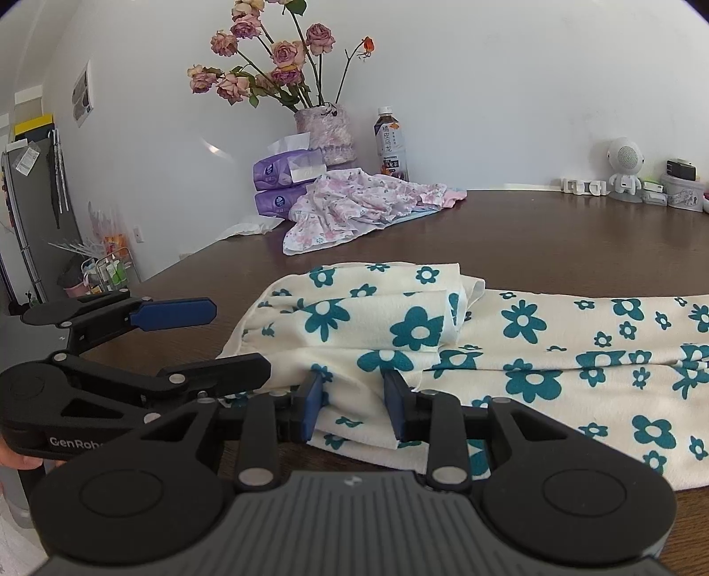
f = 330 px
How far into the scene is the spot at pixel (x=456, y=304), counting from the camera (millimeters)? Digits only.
172

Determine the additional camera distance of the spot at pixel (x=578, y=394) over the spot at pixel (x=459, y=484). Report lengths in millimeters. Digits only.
77

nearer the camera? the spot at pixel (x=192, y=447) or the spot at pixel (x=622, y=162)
spot at pixel (x=192, y=447)

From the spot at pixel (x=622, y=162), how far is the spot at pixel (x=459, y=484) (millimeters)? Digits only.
728

